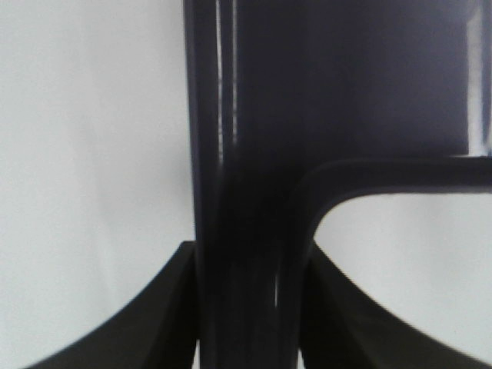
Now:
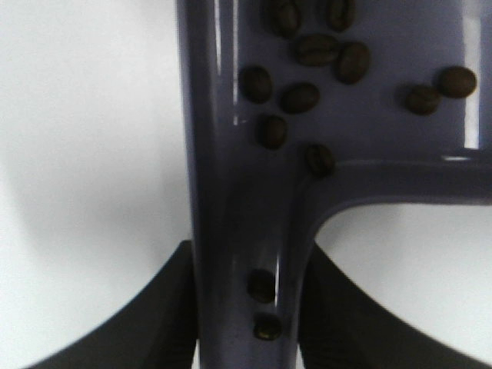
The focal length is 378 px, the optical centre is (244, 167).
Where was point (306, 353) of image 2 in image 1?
on the gripper
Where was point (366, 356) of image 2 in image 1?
on the gripper
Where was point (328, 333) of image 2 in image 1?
on the gripper
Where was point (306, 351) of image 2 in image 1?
on the gripper
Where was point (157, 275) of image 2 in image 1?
on the gripper
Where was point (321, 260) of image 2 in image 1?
on the gripper
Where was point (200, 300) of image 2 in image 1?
on the gripper
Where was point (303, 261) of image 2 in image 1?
on the gripper
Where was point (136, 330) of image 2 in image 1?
on the gripper
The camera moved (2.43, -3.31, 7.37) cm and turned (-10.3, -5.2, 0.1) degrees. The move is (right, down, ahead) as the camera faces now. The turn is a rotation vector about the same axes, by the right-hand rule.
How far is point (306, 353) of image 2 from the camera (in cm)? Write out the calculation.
Match in image 1: it moves with the camera, so can't triangulate
Depth ≈ 10.3 cm
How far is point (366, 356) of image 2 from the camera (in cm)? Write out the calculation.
Match in image 1: it moves with the camera, so can't triangulate
Depth ≈ 6.2 cm
